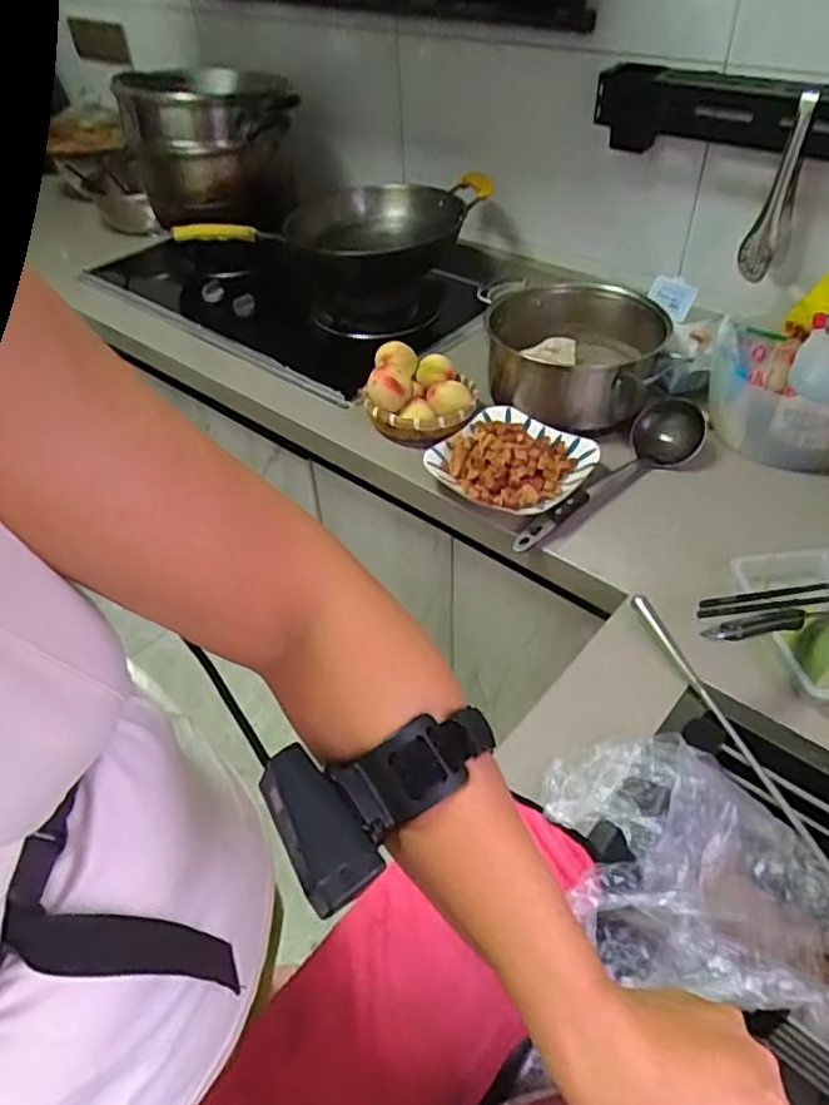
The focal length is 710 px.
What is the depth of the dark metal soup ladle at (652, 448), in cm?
90.7
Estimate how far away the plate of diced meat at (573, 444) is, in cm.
91.6
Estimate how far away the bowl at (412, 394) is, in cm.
99.9
